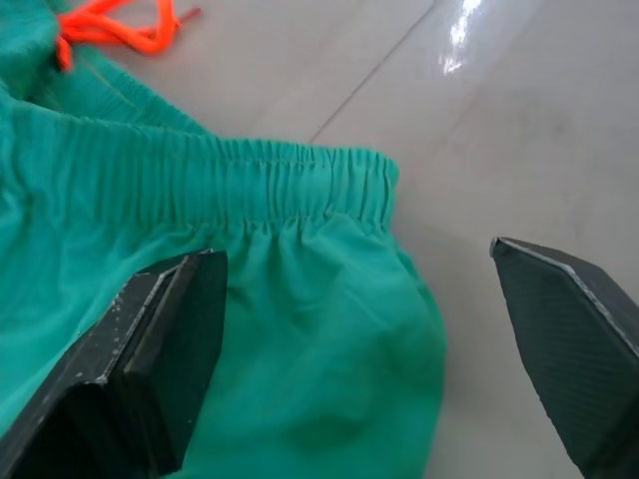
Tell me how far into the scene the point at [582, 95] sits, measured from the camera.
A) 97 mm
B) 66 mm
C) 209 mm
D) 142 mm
D
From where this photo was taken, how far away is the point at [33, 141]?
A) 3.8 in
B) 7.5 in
A
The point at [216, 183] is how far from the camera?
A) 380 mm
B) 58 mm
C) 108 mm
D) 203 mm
C
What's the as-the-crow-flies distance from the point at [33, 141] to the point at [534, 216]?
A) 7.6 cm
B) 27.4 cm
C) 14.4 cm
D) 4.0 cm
C
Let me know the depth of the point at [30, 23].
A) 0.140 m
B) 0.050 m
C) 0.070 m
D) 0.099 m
A
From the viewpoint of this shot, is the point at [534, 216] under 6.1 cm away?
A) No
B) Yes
A
